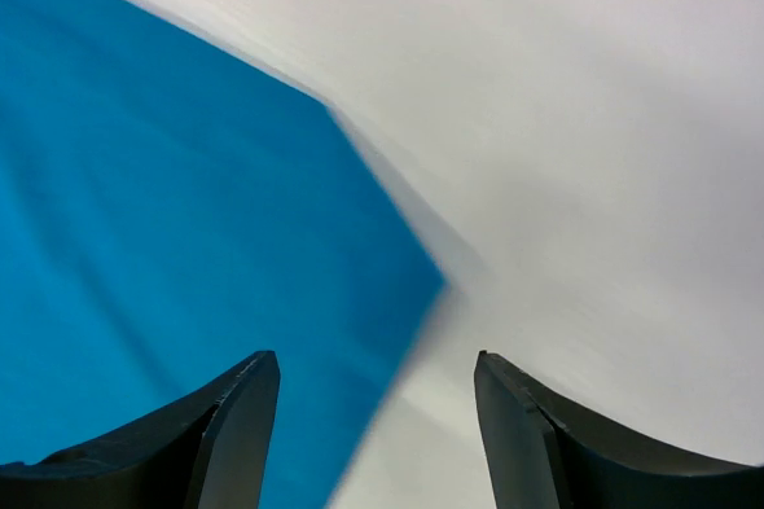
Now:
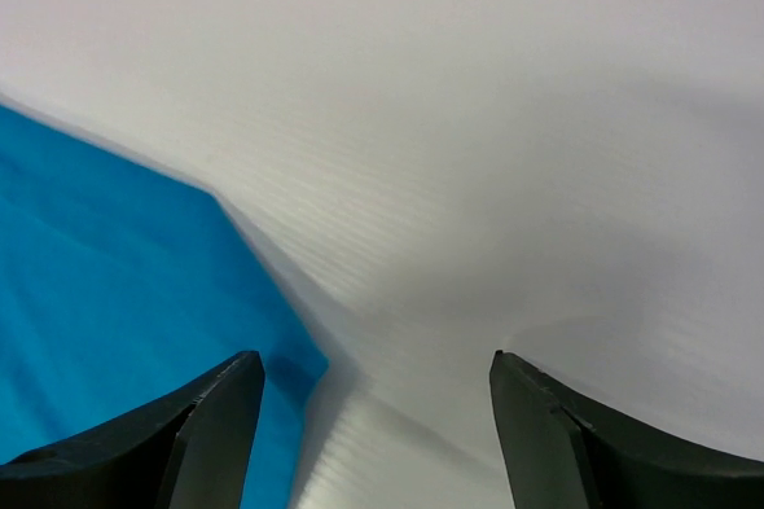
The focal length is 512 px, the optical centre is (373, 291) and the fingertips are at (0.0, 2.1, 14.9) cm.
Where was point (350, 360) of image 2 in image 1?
[458, 287]
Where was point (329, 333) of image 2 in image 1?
[441, 258]
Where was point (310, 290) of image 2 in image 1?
[426, 215]
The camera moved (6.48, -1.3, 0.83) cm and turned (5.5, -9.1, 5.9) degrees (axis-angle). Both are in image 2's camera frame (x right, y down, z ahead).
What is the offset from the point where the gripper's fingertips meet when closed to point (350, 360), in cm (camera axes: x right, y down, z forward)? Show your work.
Same point in image 1: (458, 287)
Lens distortion: small
Without the rotation = (458, 287) rotated by (-5.5, 9.1, -5.9) degrees = (547, 324)
Shift in x = 547 − 350 = 197 px
Pixels from centre = 547 − 373 = 174 px
Depth = (focal length × move right − pixels from centre × move ahead) / shift = (512 × 6.48 − 174 × 0.83) / 197 = (3317.76 − 144.42) / 197 = 3173.34 / 197 = 16.1 cm
Right of the camera = (x − centre x) × depth / focal length = (350 − 373) × 16.1 / 512 = -0.7 cm
Down from the camera = (y − centre y) × depth / focal length = (360 − 291) × 16.1 / 512 = 2.2 cm
Offset = (right, down, depth) − fingertips = (-0.7, 2.2, 16.1) − (0.0, 2.1, 14.9) = (-0.7, 0.1, 1.2) cm
Between the fingers? maybe
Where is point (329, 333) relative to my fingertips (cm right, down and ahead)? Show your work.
Same point in image 1: (441, 258)
Lens distortion: small
Without the rotation = (441, 258) rotated by (-5.5, 9.1, -5.9) degrees = (525, 296)
Shift in x = 525 − 329 = 196 px
Pixels from centre = 525 − 373 = 152 px
Depth = (focal length × move right − pixels from centre × move ahead) / shift = (512 × 6.48 − 152 × 0.83) / 196 = (3317.76 − 126.16) / 196 = 3191.6 / 196 = 16.3 cm
Right of the camera = (x − centre x) × depth / focal length = (329 − 373) × 16.3 / 512 = -1.4 cm
Down from the camera = (y − centre y) × depth / focal length = (333 − 291) × 16.3 / 512 = 1.3 cm
Offset = (right, down, depth) − fingertips = (-1.4, 1.3, 16.3) − (0.0, 2.1, 14.9) = (-1.4, -0.8, 1.4) cm
Between the fingers? maybe
